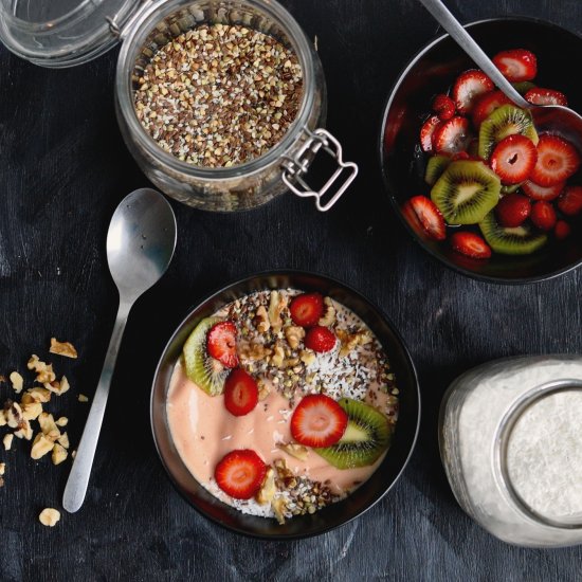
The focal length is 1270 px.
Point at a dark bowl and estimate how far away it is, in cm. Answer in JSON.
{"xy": [338, 508], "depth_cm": 70.8}
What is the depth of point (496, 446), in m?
0.654
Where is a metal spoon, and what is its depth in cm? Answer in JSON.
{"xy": [132, 277], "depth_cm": 71.5}
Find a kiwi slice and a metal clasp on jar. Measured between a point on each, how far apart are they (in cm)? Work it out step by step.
Kiwi slice: pixel (203, 361), depth ≈ 71.0 cm
Metal clasp on jar: pixel (305, 162), depth ≈ 66.6 cm
Difference in the image plane ≈ 12.0 cm
Depth difference = 71.0 − 66.6 = 4.4 cm
Straight-line distance = √(difference in the image plane² + depth difference²) = √(12.0² + 4.4²) = 12.8 cm
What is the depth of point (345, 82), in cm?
72.3
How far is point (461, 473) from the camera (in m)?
0.674
